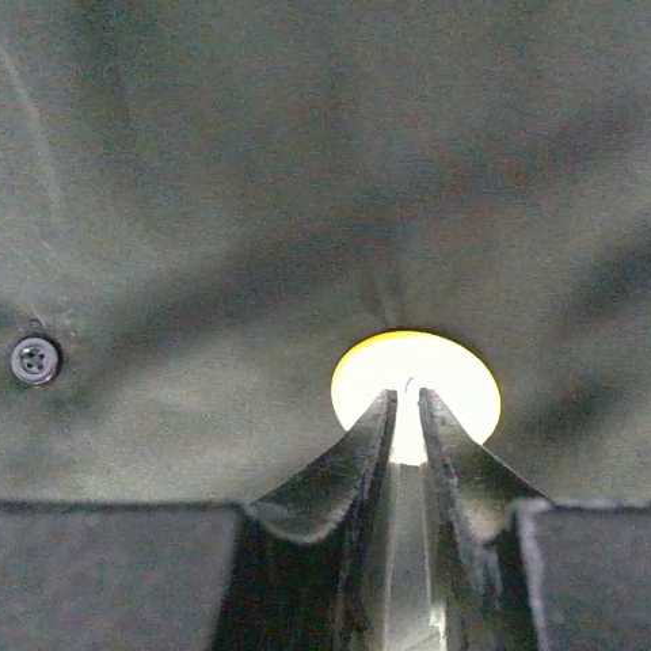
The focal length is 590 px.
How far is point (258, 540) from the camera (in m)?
0.04
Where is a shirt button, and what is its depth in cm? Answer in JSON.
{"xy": [37, 353], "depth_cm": 15.6}
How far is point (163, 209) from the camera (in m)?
0.13
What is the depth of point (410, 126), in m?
0.12
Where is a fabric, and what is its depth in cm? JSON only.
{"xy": [644, 193], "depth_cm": 11.3}
